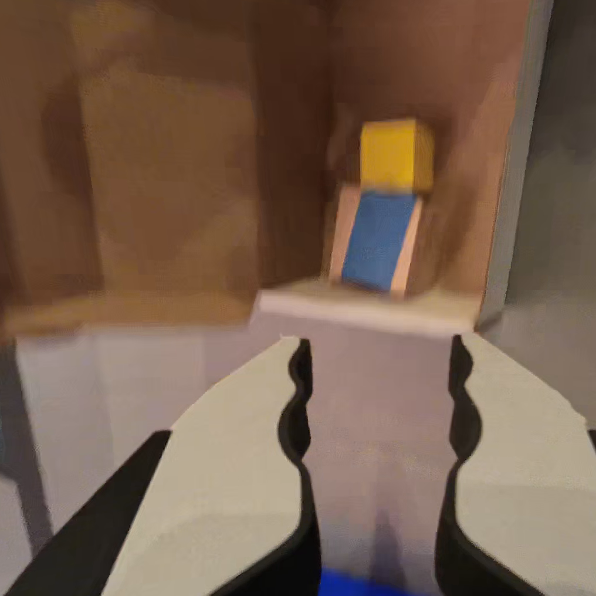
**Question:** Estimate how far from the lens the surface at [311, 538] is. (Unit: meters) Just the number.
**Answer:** 0.068

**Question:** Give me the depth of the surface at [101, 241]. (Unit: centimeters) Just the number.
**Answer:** 20.7

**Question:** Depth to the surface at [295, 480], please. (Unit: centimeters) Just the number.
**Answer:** 7.7

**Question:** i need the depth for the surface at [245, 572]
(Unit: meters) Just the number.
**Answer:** 0.062

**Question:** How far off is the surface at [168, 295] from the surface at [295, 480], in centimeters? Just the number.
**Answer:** 15.1

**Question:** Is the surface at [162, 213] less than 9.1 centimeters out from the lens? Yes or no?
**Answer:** no

